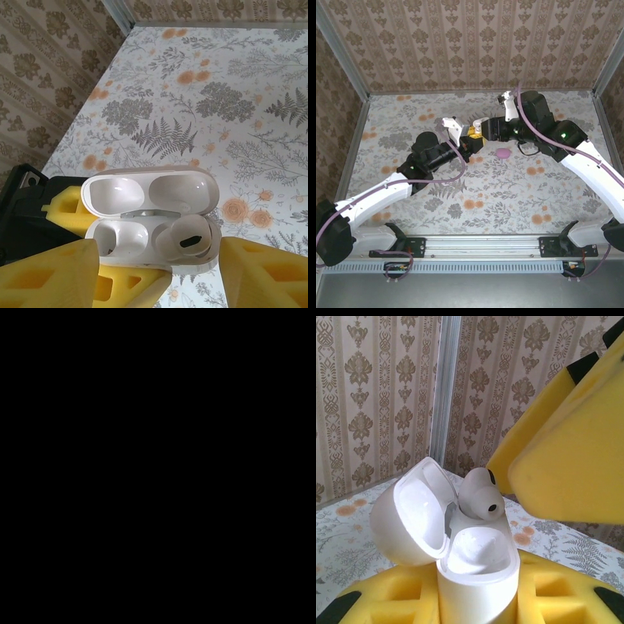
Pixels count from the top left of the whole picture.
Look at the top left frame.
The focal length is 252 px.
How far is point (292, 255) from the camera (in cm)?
7.3
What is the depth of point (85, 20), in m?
0.724
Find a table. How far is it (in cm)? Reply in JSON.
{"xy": [256, 96], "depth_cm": 48.4}
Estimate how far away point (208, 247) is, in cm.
9.8
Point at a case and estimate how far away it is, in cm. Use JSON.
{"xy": [151, 224], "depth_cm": 10.8}
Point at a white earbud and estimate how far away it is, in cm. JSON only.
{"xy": [184, 240], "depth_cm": 9.8}
